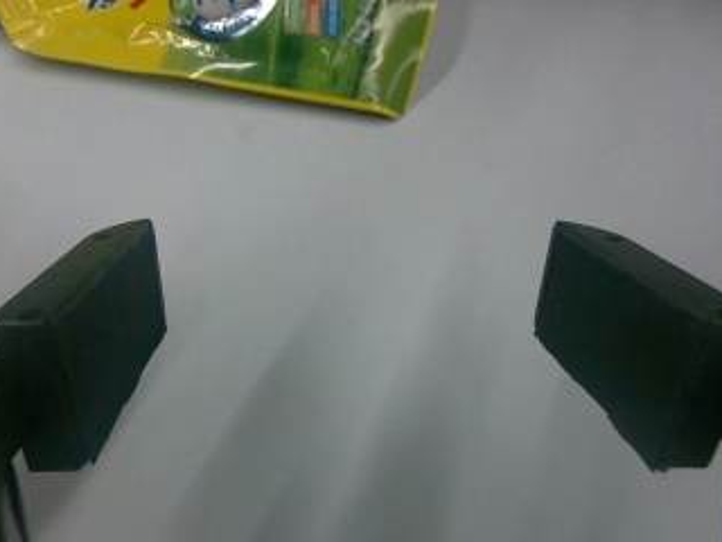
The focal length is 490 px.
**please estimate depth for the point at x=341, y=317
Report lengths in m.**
0.141 m

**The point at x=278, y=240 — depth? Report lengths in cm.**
15.3 cm

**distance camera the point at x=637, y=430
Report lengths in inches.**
3.1 in

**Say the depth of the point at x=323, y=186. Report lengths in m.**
0.167 m

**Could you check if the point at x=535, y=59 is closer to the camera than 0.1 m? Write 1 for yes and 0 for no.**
0

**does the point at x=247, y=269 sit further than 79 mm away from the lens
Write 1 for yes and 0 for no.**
1

